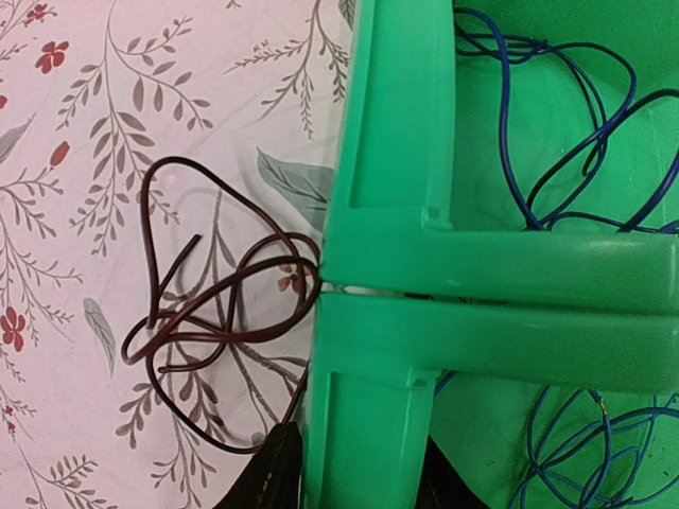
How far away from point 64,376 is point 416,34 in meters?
0.141

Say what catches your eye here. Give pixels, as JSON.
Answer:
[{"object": "brown cable", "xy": [212, 318]}, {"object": "blue cables", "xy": [553, 138]}]

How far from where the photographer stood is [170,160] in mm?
102

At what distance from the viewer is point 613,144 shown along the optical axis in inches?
4.97

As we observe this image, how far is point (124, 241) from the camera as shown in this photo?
0.097 m

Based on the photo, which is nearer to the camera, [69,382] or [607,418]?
[69,382]

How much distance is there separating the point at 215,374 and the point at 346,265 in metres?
0.057

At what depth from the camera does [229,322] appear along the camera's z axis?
100 millimetres

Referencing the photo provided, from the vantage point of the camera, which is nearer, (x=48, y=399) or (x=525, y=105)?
(x=48, y=399)

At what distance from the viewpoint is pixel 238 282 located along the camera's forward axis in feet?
0.333

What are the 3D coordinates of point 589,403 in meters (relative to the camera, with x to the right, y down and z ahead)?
(0.100, 0.061, 0.114)

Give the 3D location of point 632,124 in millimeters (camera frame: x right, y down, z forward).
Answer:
(144, -63, 130)

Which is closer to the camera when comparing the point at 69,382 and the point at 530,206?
the point at 69,382

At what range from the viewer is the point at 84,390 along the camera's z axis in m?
0.089

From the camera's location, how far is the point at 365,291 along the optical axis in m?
0.069

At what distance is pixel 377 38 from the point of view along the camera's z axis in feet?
0.253

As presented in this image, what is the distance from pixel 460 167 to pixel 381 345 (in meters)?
0.075
